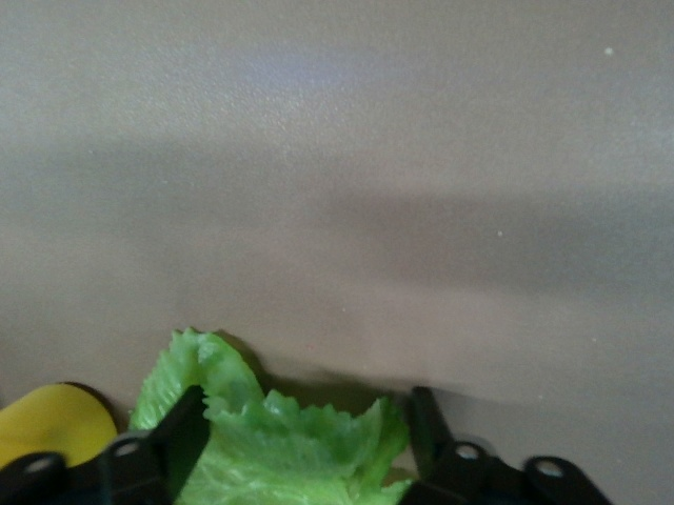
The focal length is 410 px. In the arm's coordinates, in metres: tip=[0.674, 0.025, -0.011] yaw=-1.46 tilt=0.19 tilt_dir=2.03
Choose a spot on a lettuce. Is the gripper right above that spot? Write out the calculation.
Lettuce: at (272, 451)
Where the gripper would land: (312, 402)
Offset right in the image ≈ -0.005 m
Offset up in the image ≈ 0.003 m
Image right, in the arm's axes = (cos(yaw), sin(yaw)) = (cos(-1.46), sin(-1.46)) = (0.111, -0.994)
Image up, in the arm's axes = (-sin(yaw), cos(yaw)) = (0.994, 0.111)
Move = offset right * image right + offset up * image up = -0.005 * (0.111, -0.994) + 0.003 * (0.994, 0.111) = (0.002, 0.005) m
New position = tip + move = (0.674, 0.025) + (0.002, 0.005) = (0.676, 0.030) m
Distance to move = sqrt(0.002^2 + 0.005^2) = 0.005 m
Lined up (within 0.02 m)? 0.005 < 0.02, so yes
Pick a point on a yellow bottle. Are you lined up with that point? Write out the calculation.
Yellow bottle: at (59, 418)
Where the gripper would land: (312, 402)
Offset right in the image ≈ -0.093 m
Offset up in the image ≈ 0.000 m
Image right, in the arm's axes = (cos(yaw), sin(yaw)) = (cos(-1.46), sin(-1.46)) = (0.111, -0.994)
Image up, in the arm's axes = (-sin(yaw), cos(yaw)) = (0.994, 0.111)
Move = offset right * image right + offset up * image up = -0.093 * (0.111, -0.994) + 0.000 * (0.994, 0.111) = (-0.010, 0.092) m
New position = tip + move = (0.674, 0.025) + (-0.010, 0.092) = (0.664, 0.117) m
Distance to move = sqrt((-0.010)^2 + 0.092^2) = 0.093 m
Lined up (within 0.02 m)? 0.093 >= 0.02, so no
